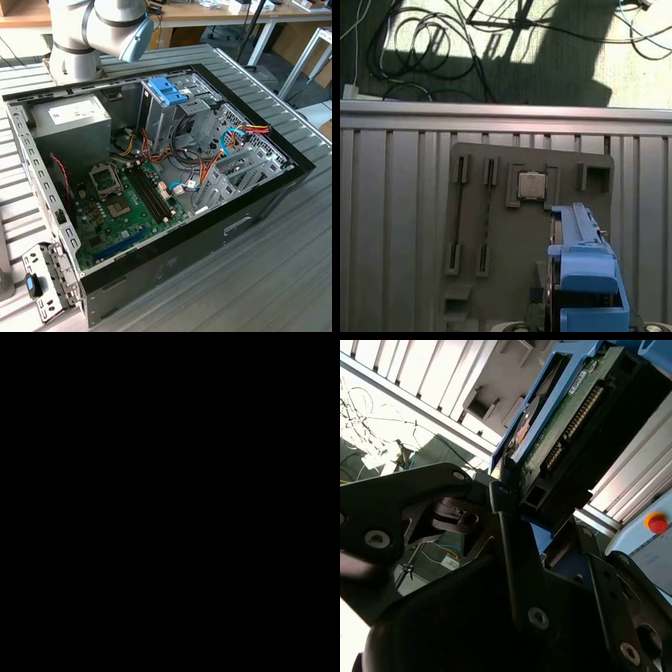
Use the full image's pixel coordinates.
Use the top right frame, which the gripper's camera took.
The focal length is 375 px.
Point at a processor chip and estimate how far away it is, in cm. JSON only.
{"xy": [533, 183], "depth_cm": 46.6}
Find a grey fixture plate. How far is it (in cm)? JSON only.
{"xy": [476, 202], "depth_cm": 46.6}
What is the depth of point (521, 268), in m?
0.471
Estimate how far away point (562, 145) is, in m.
0.491
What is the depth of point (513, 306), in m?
0.470
